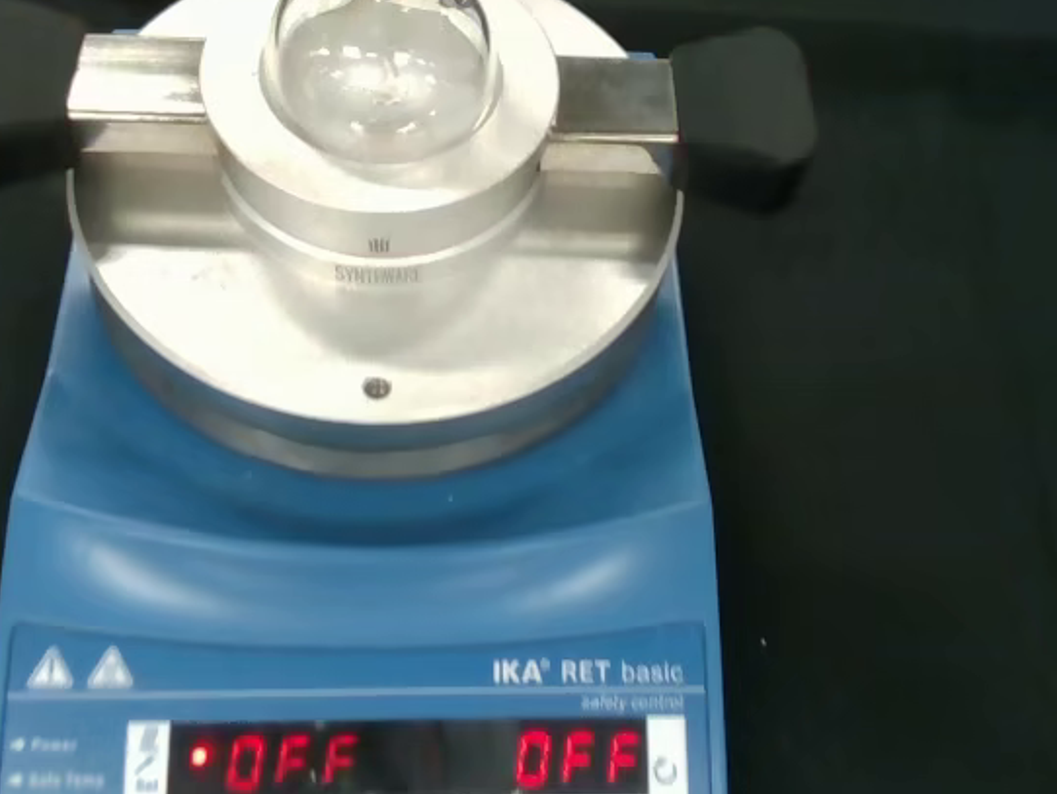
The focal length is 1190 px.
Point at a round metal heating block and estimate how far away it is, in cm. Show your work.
Location: (342, 318)
Edges: (100, 305), (581, 144)
Span in pixels = sqrt((581 - 100)^2 + (305 - 144)^2) = 507 px
Real span ≈ 11.2 cm
Depth = focal length * real span / span in pixels = 1190 * 11.2 / 507 = 26.3 cm
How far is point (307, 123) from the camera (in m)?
0.247
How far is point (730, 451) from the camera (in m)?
0.355
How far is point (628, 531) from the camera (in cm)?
27.7
